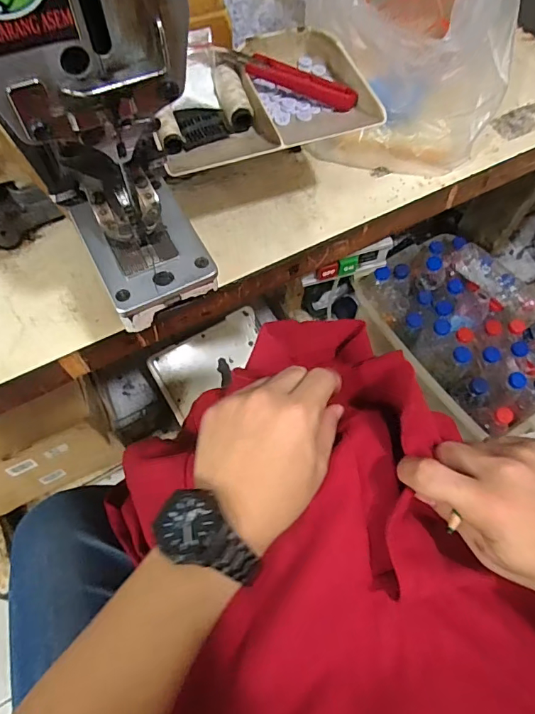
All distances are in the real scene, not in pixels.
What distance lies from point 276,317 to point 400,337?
14.62 inches

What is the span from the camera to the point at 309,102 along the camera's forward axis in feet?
1.15

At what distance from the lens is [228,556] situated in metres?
0.27

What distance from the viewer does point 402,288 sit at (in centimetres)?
102.9

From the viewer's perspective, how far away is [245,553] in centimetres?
27.1

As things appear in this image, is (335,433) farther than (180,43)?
Yes

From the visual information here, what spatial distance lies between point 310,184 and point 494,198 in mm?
777

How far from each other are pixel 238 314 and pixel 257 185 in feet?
2.03

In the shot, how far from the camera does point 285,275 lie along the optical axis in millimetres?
410

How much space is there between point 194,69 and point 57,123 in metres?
0.22

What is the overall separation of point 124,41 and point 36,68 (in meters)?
0.03

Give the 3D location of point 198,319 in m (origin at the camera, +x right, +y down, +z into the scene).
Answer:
(-0.059, -0.032, 0.392)

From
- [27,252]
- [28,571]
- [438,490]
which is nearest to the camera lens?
[438,490]

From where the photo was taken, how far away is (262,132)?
1.098 ft

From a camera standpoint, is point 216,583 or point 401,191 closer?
point 216,583

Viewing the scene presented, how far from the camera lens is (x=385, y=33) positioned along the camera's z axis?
352 mm

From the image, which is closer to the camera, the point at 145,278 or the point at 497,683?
the point at 145,278

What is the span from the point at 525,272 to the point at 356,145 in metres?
1.07

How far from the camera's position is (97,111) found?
16.4cm

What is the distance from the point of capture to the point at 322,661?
1.094ft

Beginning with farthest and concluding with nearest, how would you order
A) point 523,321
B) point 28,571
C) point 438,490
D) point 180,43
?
point 523,321, point 28,571, point 438,490, point 180,43

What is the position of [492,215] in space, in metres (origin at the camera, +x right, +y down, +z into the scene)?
(0.506, -0.318, 1.032)

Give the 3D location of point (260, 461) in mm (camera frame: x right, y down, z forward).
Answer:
(-5, 64, 281)
